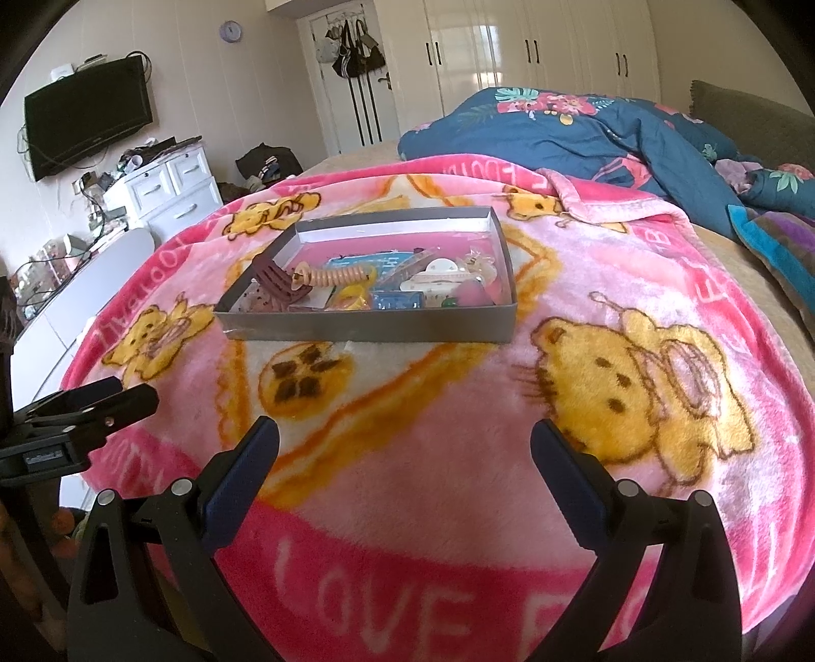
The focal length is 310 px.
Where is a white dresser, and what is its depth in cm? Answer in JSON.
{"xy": [168, 189], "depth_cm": 104.3}
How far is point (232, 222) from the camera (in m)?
0.581
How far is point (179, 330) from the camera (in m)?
0.336
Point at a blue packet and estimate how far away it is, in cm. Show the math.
Location: (398, 301)
Opposite edges: (371, 300), (424, 300)
Apparent size = 424 - 371 = 53 px
True size: about 4.5 cm
Distance from the camera = focal length * true size / apparent size = 310 * 4.5 / 53 = 26.3 cm
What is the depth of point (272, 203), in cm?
63.4
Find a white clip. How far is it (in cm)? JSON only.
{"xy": [441, 273], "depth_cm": 29.3}
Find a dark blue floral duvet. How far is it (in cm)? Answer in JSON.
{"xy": [586, 128], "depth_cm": 43.5}
